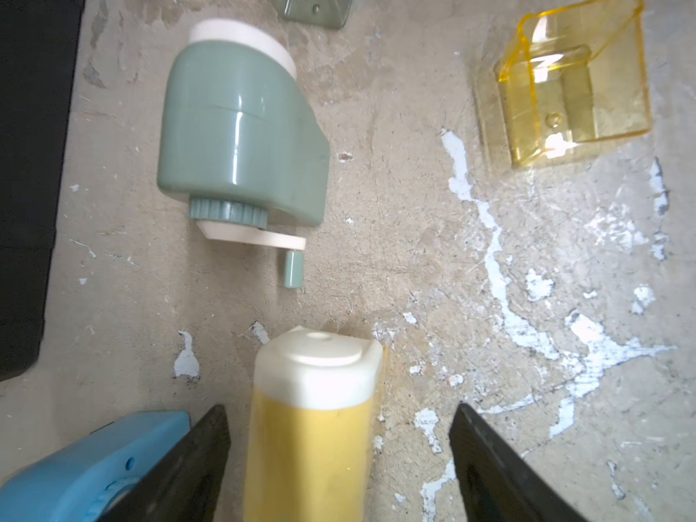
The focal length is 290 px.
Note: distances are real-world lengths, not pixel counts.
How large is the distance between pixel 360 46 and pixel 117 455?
0.843 ft

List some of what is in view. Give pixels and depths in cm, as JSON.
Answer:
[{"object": "yellow sharpener", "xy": [313, 407], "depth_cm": 9.3}]

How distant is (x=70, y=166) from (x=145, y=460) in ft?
0.73

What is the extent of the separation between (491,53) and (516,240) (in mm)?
101

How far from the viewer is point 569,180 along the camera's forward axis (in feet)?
0.51

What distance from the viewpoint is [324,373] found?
9.7 centimetres

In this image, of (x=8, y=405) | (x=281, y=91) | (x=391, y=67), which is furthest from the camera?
(x=8, y=405)

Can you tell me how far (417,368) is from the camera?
171 mm

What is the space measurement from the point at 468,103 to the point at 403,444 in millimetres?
188

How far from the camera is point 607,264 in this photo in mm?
152

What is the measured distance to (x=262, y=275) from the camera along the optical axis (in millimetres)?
194

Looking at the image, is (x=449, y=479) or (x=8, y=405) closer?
(x=449, y=479)

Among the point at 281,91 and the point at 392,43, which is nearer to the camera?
the point at 281,91

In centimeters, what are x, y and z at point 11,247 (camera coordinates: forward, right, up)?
(20.7, -24.3, 0.9)

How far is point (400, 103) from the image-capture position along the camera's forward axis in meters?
0.18

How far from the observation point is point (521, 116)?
0.16 metres

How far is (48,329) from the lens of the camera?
0.23 metres

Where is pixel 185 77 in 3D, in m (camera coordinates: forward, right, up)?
(0.110, -0.062, 0.066)
